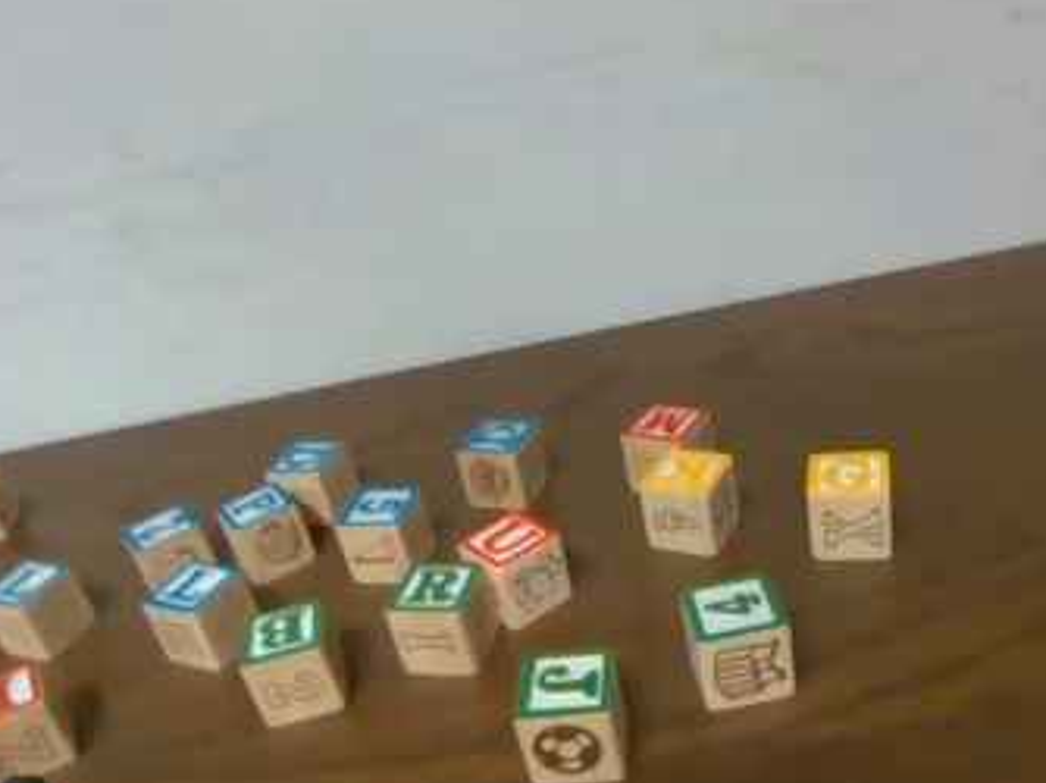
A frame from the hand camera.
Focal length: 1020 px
The real width of the pale block at pixel (x=440, y=618) is roughly 0.041 meters.
The yellow block at pixel (x=844, y=474) appears at a camera distance of 0.385 meters.
The actual distance between the yellow block at pixel (x=844, y=474) and the pale block at pixel (x=440, y=618) is close to 0.160 meters.
